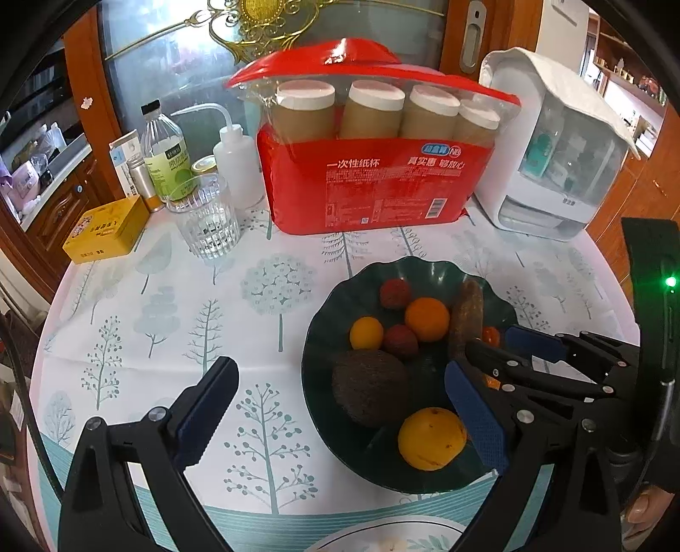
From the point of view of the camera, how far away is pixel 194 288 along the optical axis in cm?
28.7

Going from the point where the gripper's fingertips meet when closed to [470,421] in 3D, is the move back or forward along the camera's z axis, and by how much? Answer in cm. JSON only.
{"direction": "back", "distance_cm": 5.0}

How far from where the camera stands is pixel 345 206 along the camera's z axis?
0.299 meters

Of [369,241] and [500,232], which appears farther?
[500,232]

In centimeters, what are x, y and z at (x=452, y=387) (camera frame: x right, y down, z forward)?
(5.0, 4.3, 10.1)

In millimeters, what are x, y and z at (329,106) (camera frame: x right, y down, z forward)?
(-8, -164, 196)

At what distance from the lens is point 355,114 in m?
0.209

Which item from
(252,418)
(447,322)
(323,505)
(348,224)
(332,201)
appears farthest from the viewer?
(348,224)

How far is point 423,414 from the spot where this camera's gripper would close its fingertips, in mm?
103

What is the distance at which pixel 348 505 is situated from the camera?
16.6cm

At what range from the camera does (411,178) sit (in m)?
0.275

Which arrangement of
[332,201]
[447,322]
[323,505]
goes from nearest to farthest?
[323,505]
[447,322]
[332,201]

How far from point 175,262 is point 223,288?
98 mm

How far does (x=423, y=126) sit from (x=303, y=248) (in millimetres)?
206

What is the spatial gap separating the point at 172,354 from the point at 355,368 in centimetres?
20.0

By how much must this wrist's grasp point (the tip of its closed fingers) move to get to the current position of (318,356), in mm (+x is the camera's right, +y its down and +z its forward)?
(-17, 26, 96)

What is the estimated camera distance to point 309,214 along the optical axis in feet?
0.995

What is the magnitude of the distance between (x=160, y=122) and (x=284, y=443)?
0.443 metres

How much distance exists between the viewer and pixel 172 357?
0.773 ft

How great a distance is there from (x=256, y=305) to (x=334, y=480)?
0.196 metres

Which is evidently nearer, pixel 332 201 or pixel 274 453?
pixel 274 453

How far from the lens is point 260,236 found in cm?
34.0

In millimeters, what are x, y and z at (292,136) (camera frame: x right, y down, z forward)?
(-42, -138, 207)

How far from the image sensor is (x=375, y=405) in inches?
6.75

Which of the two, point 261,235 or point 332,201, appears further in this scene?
point 261,235

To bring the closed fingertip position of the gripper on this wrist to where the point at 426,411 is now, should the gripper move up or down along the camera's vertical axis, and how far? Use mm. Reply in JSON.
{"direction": "down", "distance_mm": 61}

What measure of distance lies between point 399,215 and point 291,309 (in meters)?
0.186
